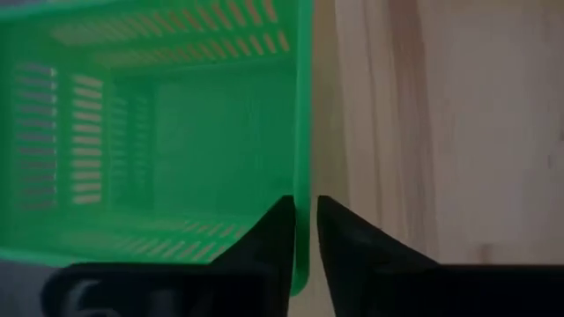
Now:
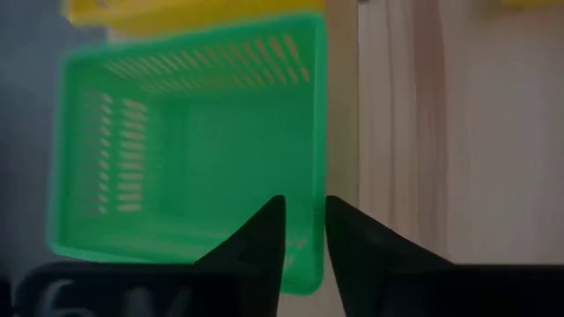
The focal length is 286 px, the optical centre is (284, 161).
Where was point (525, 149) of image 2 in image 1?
[504, 111]
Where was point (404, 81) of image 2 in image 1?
[380, 50]
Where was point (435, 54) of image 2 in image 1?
[409, 19]
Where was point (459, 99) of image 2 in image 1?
[436, 65]
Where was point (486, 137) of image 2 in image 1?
[466, 102]
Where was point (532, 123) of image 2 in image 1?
[510, 84]
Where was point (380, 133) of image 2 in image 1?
[358, 106]
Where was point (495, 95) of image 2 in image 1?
[472, 58]
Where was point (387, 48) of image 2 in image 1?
[359, 16]
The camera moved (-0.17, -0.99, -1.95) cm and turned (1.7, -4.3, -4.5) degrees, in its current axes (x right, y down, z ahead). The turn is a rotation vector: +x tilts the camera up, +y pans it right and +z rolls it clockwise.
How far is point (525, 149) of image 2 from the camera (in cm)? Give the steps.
In image 1: (504, 111)
Lens distortion: small
Corrected for the turn = (504, 111) rotated by (-1.7, 4.3, 4.5) degrees = (543, 136)
Disparity in x = 543 - 525 = 18 px
Pixels from centre = 543 - 284 = 259 px
Depth = (focal length · move right - pixels from centre · move ahead) / disparity = (286 · (-0.17) - 259 · (-1.95)) / 18 = (-48.62 - (-505.05)) / 18 = 456.43 / 18 = 25.4 cm
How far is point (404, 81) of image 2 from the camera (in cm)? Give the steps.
In image 1: (380, 50)
Lens distortion: small
Corrected for the turn = (380, 50) rotated by (-1.7, 4.3, 4.5) degrees = (412, 65)
Disparity in y = 65 - 81 = -16 px
Pixels from centre = 65 - 161 = -96 px
Depth = (focal length · move down - pixels from centre · move ahead) / disparity = (286 · (-0.99) - (-96) · (-1.95)) / (-16) = (-283.14 - 187.2) / (-16) = -470.34 / (-16) = 29.4 cm
